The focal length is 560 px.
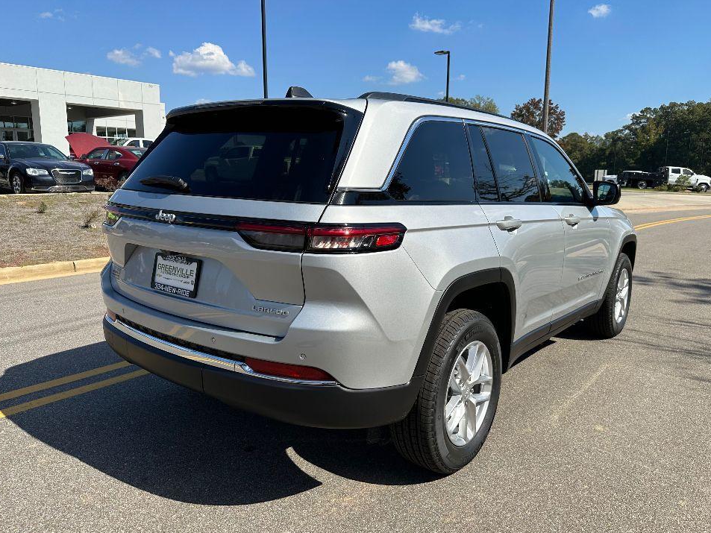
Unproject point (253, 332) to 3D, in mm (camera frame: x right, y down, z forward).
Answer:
(-450, 289, 2470)

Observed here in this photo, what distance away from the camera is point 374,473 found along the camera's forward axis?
2.98 metres

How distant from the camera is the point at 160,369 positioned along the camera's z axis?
2.81 m

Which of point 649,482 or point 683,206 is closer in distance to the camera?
point 649,482

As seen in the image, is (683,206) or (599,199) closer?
(599,199)

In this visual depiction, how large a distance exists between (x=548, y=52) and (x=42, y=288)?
17198 mm

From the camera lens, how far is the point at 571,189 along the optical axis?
4.39 metres

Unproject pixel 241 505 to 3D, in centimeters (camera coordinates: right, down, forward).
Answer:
(-54, 114, 268)

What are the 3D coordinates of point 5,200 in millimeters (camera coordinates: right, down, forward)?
(-8002, -1504, 12853)

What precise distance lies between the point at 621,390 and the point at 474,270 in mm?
2078

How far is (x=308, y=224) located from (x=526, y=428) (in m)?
2.12

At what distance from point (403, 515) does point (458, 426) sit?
1.87 ft

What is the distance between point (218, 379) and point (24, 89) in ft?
140

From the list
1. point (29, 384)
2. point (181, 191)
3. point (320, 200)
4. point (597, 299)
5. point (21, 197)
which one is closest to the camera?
point (320, 200)

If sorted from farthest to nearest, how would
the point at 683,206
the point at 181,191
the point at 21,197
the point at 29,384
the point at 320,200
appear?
the point at 683,206 > the point at 21,197 > the point at 29,384 > the point at 181,191 > the point at 320,200

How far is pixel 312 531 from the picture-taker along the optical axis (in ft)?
8.16

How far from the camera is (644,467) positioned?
121 inches

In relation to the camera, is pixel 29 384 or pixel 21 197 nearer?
pixel 29 384

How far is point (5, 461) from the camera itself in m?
3.01

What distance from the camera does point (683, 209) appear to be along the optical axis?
84.1ft

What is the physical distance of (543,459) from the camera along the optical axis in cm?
313

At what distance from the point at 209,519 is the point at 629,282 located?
4718 mm

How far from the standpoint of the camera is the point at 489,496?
9.14 feet
